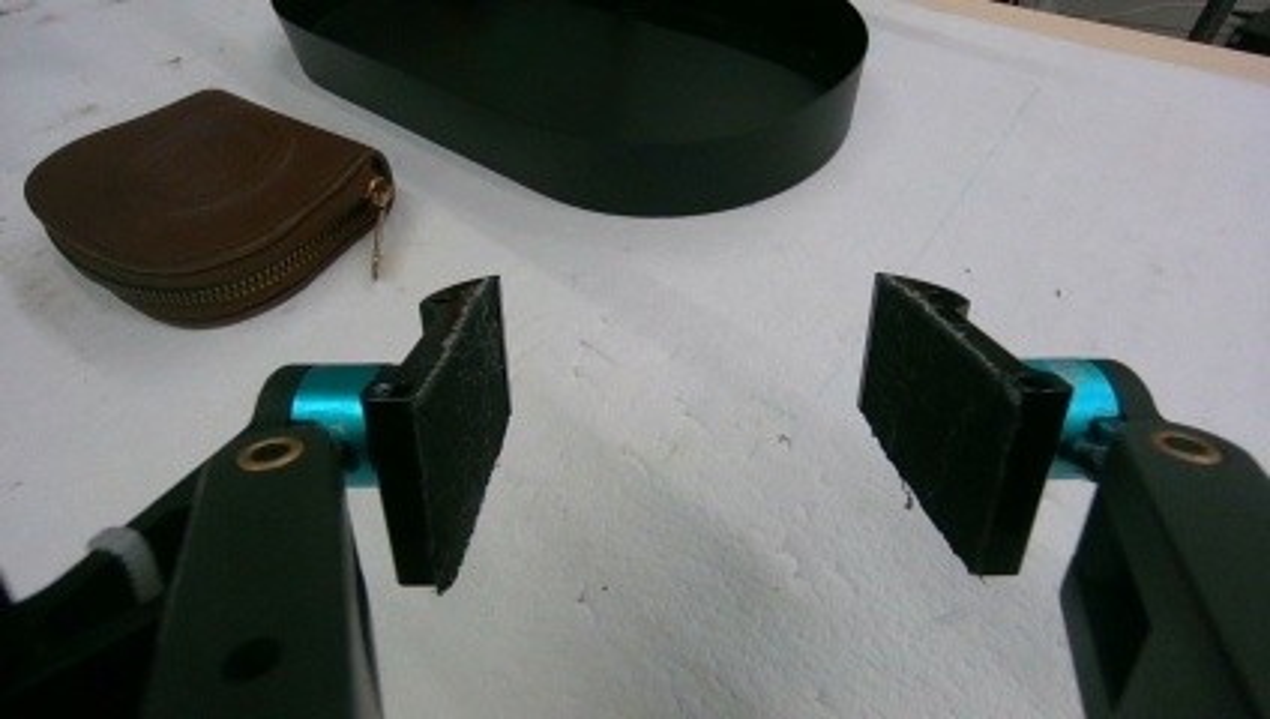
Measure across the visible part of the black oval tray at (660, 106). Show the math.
Physical size ≈ 19.8 cm
Edges: (369, 107), (852, 107)
Apparent size = 852 − 369 = 483 px
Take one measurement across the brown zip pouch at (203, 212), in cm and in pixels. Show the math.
Physical size ≈ 9.7 cm
Edges: (72, 264), (370, 147)
Apparent size = √((370 − 72)² + (264 − 147)²) = 320 px
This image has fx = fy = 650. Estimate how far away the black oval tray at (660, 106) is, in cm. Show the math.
Distance from the camera = focal length × physical size ÷ apparent size = 650 × 19.8 ÷ 483 = 26.6 cm
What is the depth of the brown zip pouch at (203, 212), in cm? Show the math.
Distance from the camera = focal length × physical size ÷ apparent size = 650 × 9.7 ÷ 320 = 19.7 cm
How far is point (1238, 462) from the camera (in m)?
0.07
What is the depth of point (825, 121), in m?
0.22
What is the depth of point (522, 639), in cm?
13.8
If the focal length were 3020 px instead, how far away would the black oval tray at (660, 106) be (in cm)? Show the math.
Distance from the camera = focal length × physical size ÷ apparent size = 3020 × 19.8 ÷ 483 = 123.8 cm
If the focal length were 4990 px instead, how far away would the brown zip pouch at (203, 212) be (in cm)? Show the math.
Distance from the camera = focal length × physical size ÷ apparent size = 4990 × 9.7 ÷ 320 = 151.3 cm
